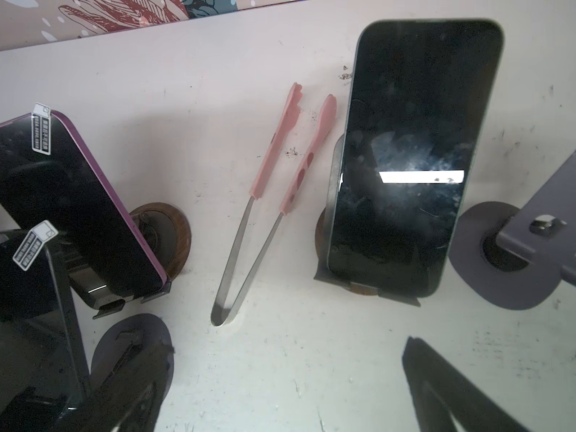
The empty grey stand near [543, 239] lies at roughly 15 centimetres from the camera.
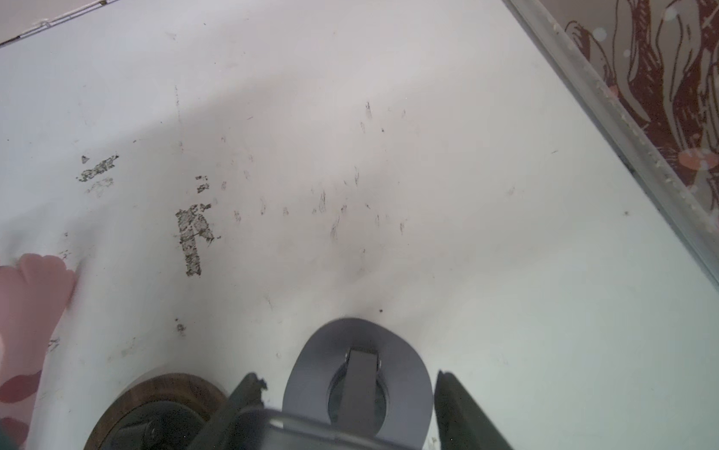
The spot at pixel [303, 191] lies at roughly 20 centimetres from the camera.
